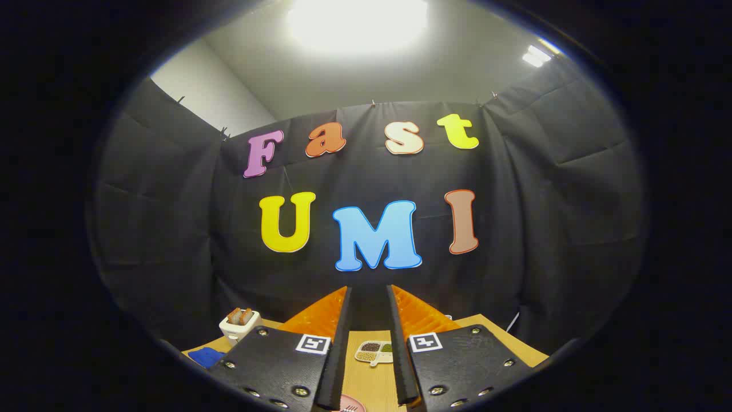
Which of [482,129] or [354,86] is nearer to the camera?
[482,129]

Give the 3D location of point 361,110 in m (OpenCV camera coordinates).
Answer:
(-0.048, -0.622, 0.854)

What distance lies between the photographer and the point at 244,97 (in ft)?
4.520

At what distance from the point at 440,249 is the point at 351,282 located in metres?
0.390

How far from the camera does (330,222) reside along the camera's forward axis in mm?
748

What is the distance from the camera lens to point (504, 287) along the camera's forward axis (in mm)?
614

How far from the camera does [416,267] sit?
0.699 metres

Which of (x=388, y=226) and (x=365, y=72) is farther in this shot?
(x=365, y=72)

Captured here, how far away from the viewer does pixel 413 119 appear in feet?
2.663

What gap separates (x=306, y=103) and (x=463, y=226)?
2.300 metres

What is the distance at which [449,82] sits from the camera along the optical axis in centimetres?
136.1

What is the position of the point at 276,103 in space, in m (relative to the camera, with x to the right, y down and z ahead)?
(-1.208, -1.621, 1.797)

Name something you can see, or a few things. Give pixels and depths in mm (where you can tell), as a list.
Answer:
- pink plate (350, 404)
- table (366, 380)
- small white toaster (240, 324): 388 mm
- pale divided dish (374, 352): 477 mm

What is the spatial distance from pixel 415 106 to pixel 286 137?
2.337 feet

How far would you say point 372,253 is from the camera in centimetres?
71.5

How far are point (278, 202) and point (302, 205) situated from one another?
0.125 metres

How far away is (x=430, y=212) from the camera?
72.2 cm

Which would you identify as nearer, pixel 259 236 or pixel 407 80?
pixel 259 236
